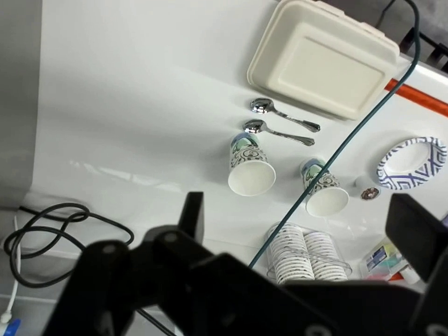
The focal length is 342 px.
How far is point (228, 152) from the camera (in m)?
0.712
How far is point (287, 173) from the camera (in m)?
0.767
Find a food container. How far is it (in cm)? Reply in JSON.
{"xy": [325, 70], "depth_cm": 53.8}
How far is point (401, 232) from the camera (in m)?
0.147
